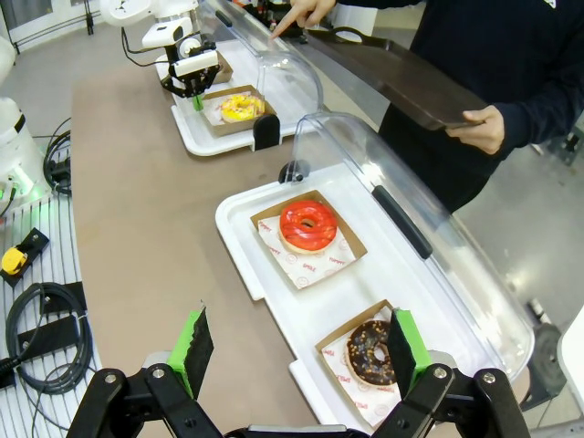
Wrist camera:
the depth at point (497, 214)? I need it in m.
Depth: 1.920 meters.

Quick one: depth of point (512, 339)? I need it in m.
It's 0.331 meters away.

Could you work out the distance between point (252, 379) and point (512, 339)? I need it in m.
Roughly 0.340 meters.

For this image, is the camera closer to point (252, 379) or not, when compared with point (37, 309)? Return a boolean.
True

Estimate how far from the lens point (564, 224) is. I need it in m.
It's 1.979 meters away.

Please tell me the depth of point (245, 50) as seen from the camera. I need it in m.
Around 0.886 meters.

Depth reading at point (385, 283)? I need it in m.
The depth is 0.498 meters.

